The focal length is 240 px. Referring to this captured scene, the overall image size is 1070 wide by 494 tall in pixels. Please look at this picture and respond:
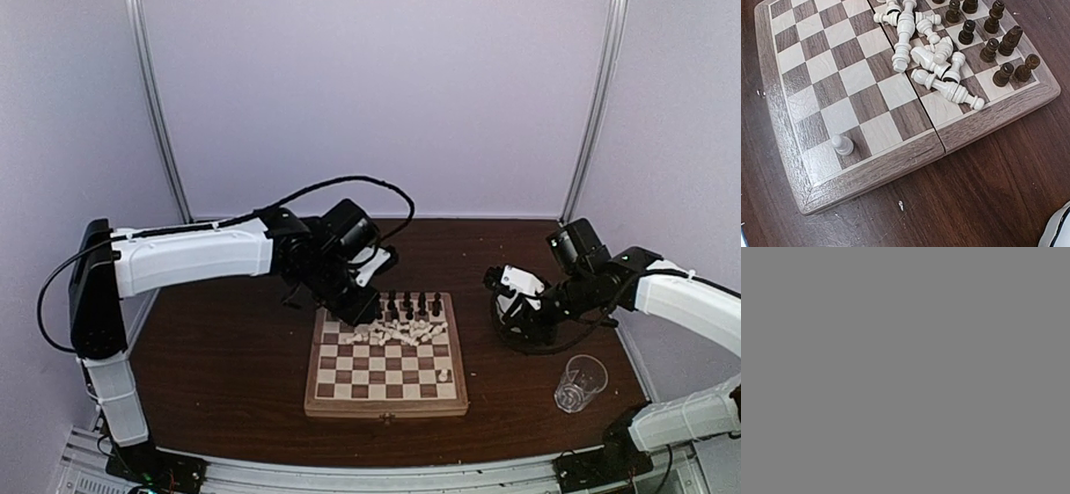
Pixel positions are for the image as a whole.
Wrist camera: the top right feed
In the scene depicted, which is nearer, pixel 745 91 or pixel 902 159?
pixel 902 159

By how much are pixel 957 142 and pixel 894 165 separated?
0.06 meters

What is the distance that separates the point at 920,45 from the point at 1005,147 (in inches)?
5.21

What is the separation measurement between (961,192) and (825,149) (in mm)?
132

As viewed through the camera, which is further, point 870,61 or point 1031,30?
point 1031,30

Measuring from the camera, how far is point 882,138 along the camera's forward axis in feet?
0.69

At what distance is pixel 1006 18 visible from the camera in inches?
9.66

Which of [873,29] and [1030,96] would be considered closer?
[1030,96]

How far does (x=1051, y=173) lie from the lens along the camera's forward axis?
21.8 cm

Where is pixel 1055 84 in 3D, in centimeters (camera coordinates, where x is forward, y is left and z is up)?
(22.1, -15.6, 4.4)

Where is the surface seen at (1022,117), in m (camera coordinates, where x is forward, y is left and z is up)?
(0.237, -0.122, 0.007)

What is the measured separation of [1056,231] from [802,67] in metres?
0.29

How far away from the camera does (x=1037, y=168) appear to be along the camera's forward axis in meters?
0.22

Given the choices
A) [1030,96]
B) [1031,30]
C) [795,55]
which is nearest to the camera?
[1030,96]

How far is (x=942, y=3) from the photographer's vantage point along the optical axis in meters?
0.25

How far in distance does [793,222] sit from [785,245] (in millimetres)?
28

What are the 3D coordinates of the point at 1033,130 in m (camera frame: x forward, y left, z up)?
(0.232, -0.134, -0.006)

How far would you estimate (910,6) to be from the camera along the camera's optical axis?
0.24 m

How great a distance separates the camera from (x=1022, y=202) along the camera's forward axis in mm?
212

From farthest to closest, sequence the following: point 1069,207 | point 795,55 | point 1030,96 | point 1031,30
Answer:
point 1031,30 → point 795,55 → point 1030,96 → point 1069,207

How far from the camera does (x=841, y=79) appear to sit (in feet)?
0.76

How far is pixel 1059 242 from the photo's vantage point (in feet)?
0.61

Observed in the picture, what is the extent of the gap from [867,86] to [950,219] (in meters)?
0.15
